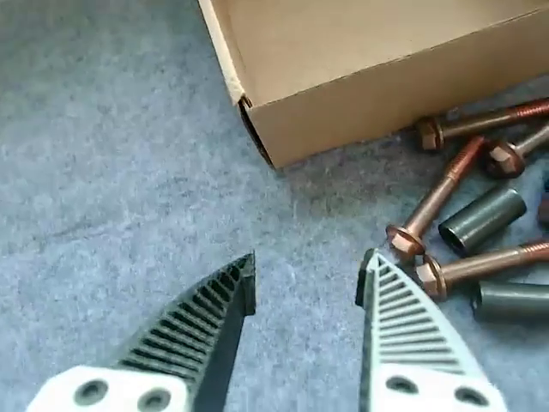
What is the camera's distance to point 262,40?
23.3 centimetres

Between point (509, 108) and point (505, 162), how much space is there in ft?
0.10

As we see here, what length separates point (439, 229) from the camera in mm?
177

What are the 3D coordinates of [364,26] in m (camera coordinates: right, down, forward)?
(0.051, -0.102, 0.221)

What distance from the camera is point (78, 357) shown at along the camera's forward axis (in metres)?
0.20

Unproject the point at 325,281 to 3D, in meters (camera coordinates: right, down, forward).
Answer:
(0.024, 0.037, 0.186)

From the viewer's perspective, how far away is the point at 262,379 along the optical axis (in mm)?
178

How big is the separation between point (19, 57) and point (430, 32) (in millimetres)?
294

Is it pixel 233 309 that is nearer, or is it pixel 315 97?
pixel 233 309

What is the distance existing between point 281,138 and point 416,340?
4.47 inches

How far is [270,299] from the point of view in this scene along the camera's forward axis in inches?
7.45

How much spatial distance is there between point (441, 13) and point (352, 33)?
4.8 cm

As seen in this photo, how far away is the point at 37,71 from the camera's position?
28.5 centimetres

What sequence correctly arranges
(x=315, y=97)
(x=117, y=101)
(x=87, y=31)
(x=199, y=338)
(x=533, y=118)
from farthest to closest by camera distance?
(x=87, y=31) → (x=117, y=101) → (x=533, y=118) → (x=315, y=97) → (x=199, y=338)

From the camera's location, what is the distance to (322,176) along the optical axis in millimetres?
205

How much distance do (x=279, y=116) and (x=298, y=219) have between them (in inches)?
2.31

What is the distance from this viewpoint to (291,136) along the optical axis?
7.05 inches

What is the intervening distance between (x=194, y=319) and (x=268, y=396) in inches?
3.97

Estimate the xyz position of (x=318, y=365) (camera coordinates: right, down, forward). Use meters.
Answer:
(0.020, 0.072, 0.175)

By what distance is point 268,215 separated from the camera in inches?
8.02

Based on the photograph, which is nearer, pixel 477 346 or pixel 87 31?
pixel 477 346

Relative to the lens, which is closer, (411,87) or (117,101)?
(411,87)

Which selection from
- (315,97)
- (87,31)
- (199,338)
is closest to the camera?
(199,338)
